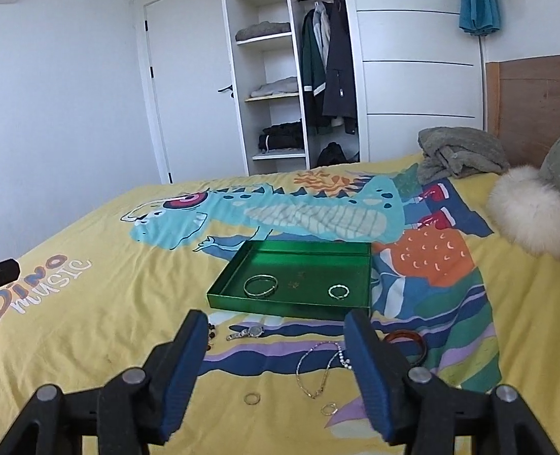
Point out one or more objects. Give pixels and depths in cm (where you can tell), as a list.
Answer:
- chain necklace (313,372)
- watch (245,332): 50.7 cm
- tray (286,305): 52.7 cm
- crumpled grey cloth (458,152): 81.8 cm

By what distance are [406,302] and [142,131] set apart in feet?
8.866

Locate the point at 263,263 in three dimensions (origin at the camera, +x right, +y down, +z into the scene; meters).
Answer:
(-0.038, 0.081, 0.710)

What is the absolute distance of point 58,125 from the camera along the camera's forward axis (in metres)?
1.677

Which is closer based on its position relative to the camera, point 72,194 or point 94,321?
point 94,321

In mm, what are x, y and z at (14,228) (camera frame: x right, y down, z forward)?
(-1635, -2, 1400)

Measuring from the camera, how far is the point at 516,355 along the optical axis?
10.38 inches

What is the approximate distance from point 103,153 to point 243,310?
217.4 centimetres

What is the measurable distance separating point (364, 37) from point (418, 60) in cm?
31.3

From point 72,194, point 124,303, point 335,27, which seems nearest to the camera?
point 124,303

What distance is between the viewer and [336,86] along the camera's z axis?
1.599 m

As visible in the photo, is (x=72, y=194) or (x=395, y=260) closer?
(x=395, y=260)

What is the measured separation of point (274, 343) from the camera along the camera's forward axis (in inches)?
19.01

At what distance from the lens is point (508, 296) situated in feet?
1.165

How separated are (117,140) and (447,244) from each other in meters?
2.498

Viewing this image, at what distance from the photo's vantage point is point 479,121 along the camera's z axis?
1.405m

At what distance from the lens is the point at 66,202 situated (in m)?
1.808

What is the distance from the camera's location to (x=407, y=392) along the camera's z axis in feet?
0.232
